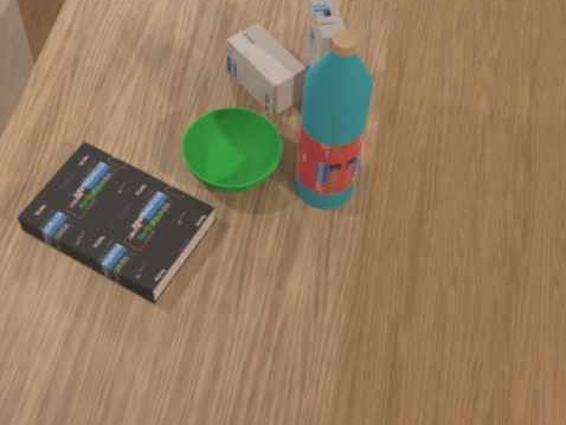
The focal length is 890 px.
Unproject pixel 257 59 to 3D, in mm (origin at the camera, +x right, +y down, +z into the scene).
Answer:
(-40, -239, 1384)

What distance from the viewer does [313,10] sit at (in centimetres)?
128.7

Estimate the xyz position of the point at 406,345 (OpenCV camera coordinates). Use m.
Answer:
(0.262, 0.281, 1.911)

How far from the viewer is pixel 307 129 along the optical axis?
47.04 inches

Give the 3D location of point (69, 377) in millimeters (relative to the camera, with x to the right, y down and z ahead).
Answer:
(-281, 217, 1159)

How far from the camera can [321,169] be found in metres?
1.241

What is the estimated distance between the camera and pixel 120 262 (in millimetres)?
1217

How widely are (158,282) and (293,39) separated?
0.530m

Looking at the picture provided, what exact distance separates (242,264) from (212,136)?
22.1 centimetres

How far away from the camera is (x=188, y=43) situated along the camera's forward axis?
1.496 metres

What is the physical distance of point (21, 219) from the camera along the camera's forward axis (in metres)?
1.249

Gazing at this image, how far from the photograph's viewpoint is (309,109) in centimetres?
115.9

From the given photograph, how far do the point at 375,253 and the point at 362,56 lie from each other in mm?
648

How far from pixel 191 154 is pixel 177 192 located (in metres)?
0.077

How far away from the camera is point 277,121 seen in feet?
4.628

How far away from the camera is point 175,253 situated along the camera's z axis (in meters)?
1.228
